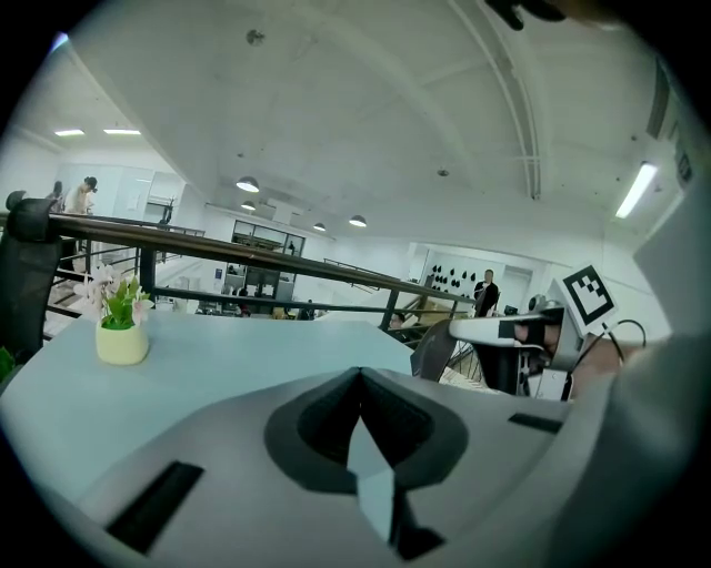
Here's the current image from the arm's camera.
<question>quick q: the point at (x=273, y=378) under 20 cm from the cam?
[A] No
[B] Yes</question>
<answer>[A] No</answer>
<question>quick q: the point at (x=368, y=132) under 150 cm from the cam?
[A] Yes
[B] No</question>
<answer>[B] No</answer>
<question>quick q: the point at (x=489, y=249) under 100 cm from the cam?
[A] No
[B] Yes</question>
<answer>[A] No</answer>
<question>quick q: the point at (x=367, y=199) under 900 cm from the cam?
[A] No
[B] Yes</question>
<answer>[B] Yes</answer>
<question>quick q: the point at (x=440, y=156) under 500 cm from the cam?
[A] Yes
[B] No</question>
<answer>[A] Yes</answer>
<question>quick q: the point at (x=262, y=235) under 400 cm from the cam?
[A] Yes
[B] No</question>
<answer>[B] No</answer>
